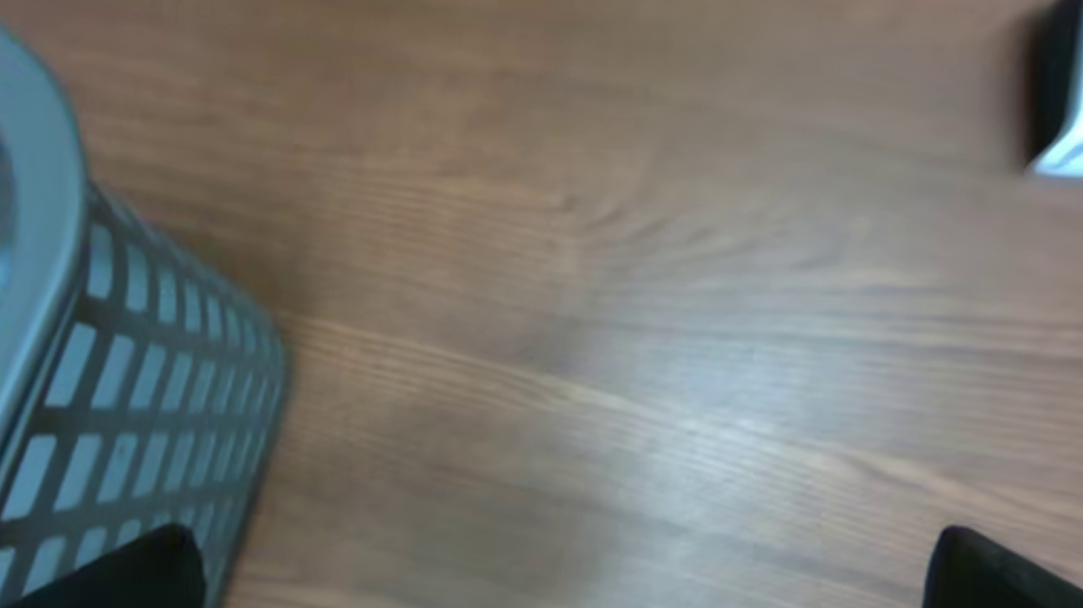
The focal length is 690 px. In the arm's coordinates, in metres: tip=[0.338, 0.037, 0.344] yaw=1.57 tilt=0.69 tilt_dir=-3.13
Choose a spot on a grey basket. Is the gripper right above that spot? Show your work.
Grey basket: pixel (79, 376)
Spot straight below the gripper: (555, 502)
Gap right in the picture ≈ -0.156 m
Gap up in the picture ≈ 0.043 m
Picture right, in the arm's axes = (cos(yaw), sin(yaw)) = (cos(1.57), sin(1.57)) = (0.001, 1.000)
Picture up, in the arm's axes = (-sin(yaw), cos(yaw)) = (-1.000, 0.001)
Move = gap right * picture right + gap up * picture up = -0.156 * (0.001, 1.000) + 0.043 * (-1.000, 0.001) = (-0.043, -0.156) m
Goal = tip + move = (0.338, 0.037) + (-0.043, -0.156) = (0.295, -0.119) m
Distance to move = sqrt((-0.043)^2 + (-0.156)^2) = 0.162 m
Lined up (within 0.02 m)? 0.162 >= 0.02, so no
